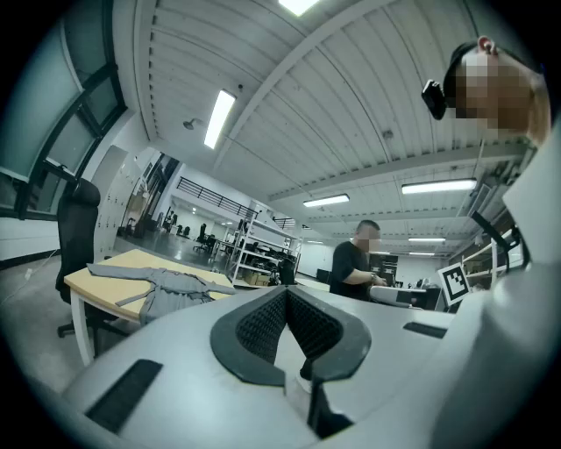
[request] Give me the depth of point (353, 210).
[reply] ~358.2 cm.
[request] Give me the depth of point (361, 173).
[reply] ~203.6 cm.
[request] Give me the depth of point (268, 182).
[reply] ~349.8 cm.
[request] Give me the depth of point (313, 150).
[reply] ~201.4 cm.
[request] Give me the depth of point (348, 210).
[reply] ~374.2 cm.
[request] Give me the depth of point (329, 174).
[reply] ~246.5 cm.
